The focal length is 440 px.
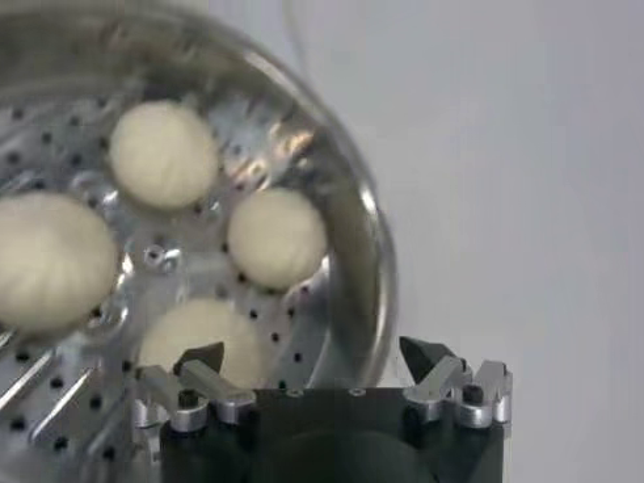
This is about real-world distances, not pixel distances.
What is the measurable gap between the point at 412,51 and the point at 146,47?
0.322 m

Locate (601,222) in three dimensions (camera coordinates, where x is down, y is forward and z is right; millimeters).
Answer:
(-15, 364, 226)

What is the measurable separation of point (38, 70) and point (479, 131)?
0.386 metres

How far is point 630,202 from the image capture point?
34.9 centimetres

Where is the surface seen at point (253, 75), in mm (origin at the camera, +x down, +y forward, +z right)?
(-121, 315, -50)

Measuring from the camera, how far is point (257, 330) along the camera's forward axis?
0.302 meters

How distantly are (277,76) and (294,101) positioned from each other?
0.021 meters

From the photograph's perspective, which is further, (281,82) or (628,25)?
(628,25)

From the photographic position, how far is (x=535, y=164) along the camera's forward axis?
0.405 metres

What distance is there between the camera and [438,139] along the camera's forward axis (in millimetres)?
486

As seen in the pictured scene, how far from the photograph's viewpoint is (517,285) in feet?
1.383

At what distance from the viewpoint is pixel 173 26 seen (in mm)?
287

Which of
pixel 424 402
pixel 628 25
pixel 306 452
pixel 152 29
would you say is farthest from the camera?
pixel 628 25

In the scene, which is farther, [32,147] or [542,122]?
[542,122]

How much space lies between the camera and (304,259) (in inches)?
11.86

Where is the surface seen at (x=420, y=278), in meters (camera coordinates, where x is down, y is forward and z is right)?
(0.044, 0.516, 0.114)

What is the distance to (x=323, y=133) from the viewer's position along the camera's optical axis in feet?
1.032

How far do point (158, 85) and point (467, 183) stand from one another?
0.311 m

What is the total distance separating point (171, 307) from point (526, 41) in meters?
0.388

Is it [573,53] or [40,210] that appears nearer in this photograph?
[40,210]

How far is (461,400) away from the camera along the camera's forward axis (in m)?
0.156

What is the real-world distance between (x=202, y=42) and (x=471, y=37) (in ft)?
0.947

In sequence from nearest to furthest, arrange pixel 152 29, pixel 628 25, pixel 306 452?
pixel 306 452 < pixel 152 29 < pixel 628 25
